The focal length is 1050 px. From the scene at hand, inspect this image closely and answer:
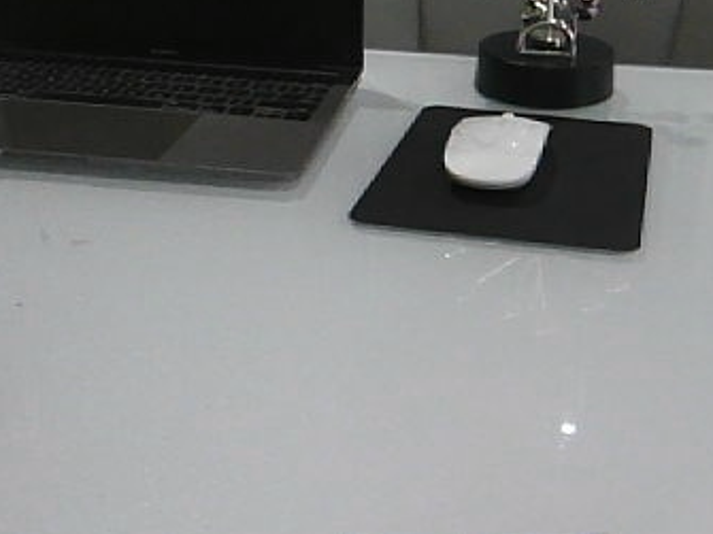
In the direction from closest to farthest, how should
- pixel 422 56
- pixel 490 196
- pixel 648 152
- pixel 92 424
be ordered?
pixel 92 424, pixel 490 196, pixel 648 152, pixel 422 56

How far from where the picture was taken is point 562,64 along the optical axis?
2.501 feet

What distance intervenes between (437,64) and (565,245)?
34.0 cm

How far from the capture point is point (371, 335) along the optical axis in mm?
483

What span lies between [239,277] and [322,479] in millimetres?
169

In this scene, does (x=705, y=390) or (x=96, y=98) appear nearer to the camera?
(x=705, y=390)

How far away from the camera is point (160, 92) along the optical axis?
2.508 feet

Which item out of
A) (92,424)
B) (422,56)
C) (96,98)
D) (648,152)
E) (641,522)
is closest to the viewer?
(641,522)

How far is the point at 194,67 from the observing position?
32.14 inches

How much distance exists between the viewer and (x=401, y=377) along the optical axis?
17.78 inches

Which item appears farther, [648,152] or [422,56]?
[422,56]

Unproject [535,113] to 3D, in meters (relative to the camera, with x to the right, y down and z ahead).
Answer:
(0.130, -0.111, 0.761)

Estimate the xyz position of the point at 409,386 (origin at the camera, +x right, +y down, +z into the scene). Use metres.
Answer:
(0.023, 0.051, 0.445)

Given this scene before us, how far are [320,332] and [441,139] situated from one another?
261 mm

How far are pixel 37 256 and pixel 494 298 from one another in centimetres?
23.5

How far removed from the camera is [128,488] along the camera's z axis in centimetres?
38.9

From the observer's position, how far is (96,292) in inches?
20.60

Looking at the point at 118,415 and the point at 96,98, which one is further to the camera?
the point at 96,98

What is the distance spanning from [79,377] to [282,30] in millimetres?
429

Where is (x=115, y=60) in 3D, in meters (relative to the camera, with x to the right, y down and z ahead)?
(-0.179, -0.155, 0.831)

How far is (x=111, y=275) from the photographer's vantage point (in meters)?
0.539

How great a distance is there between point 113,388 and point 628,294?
249 millimetres

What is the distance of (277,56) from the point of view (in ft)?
2.697
